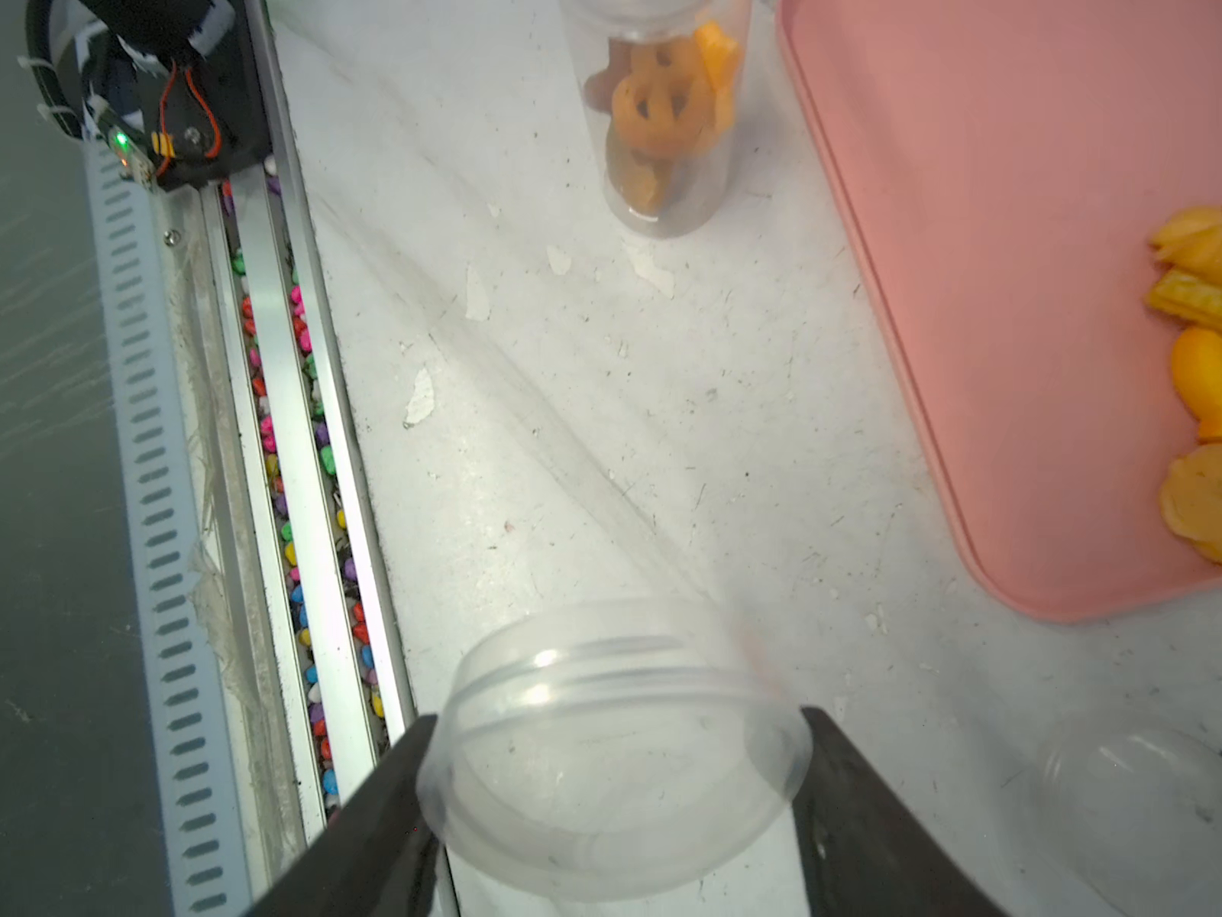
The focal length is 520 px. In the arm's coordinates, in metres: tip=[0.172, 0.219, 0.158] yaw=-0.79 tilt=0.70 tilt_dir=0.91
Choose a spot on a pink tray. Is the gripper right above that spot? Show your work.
Pink tray: at (1016, 128)
Spot straight below the gripper: (649, 645)
Gap right in the image: about 0.174 m
Gap up in the image: about 0.219 m
Image right, in the arm's axes = (cos(yaw), sin(yaw)) = (cos(-0.79), sin(-0.79)) = (0.704, -0.710)
Image up, in the arm's axes = (-sin(yaw), cos(yaw)) = (0.710, 0.704)
Move = gap right * image right + gap up * image up = 0.174 * (0.704, -0.710) + 0.219 * (0.710, 0.704) = (0.278, 0.031) m
Goal = tip + move = (0.172, 0.219) + (0.278, 0.031) = (0.450, 0.250) m
Distance to move = sqrt(0.278^2 + 0.031^2) = 0.280 m
Lined up (within 0.02 m)? 0.280 >= 0.02, so no
